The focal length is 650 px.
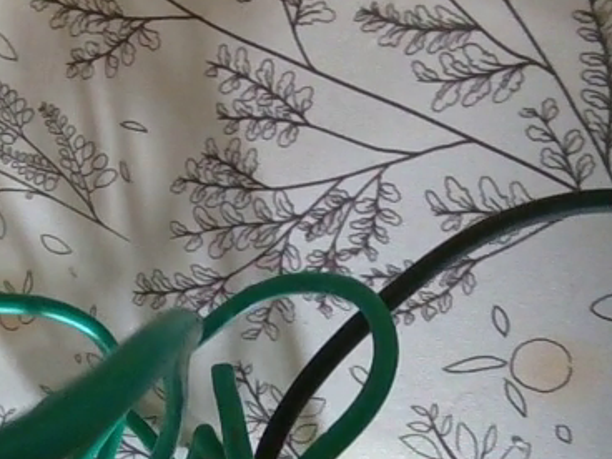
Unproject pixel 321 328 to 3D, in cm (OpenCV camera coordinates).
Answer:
(0.3, 1.7, 11.0)

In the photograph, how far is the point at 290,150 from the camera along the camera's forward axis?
10.7 cm

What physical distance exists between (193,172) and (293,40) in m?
0.027

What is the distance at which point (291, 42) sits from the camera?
0.104 meters

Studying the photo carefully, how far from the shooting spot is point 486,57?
0.325 ft

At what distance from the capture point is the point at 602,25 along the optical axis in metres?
0.096

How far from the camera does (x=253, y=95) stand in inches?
4.20

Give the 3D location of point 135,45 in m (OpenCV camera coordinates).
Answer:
(-0.029, -0.031, 0.109)

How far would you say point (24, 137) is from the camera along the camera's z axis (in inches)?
4.57

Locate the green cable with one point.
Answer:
(308, 283)

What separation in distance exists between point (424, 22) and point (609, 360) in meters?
0.058

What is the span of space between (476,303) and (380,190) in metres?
0.023

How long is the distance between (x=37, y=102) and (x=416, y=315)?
76 millimetres

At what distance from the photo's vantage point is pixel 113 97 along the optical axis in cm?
11.1

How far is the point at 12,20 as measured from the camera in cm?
11.3

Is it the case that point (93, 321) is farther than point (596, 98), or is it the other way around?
point (93, 321)

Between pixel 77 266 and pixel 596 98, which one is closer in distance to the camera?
pixel 596 98
